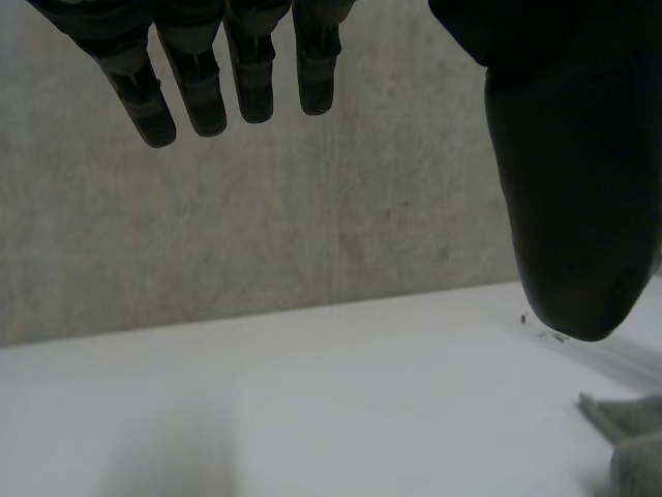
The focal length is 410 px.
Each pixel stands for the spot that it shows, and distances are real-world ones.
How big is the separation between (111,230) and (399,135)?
1.583 ft

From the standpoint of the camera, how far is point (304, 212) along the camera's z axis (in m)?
0.672

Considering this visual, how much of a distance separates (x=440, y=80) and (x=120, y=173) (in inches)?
21.16

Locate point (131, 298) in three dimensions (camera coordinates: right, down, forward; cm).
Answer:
(-30.6, 7.2, 61.8)

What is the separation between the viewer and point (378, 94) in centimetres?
67.1

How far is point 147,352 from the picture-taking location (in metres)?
0.539

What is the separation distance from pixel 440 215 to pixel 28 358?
66.9 cm

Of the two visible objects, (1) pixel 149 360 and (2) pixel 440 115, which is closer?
(1) pixel 149 360

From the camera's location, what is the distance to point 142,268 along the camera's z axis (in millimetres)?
615

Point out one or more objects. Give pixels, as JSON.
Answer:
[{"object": "towel", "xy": [631, 434]}]

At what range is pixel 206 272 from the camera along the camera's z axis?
0.643 metres

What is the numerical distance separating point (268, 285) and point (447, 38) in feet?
1.701

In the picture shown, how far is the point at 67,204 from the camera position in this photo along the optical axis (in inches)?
22.54

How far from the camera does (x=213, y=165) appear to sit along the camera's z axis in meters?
0.618

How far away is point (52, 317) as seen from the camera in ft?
1.941

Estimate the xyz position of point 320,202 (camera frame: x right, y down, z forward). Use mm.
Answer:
(-20, -82, 676)
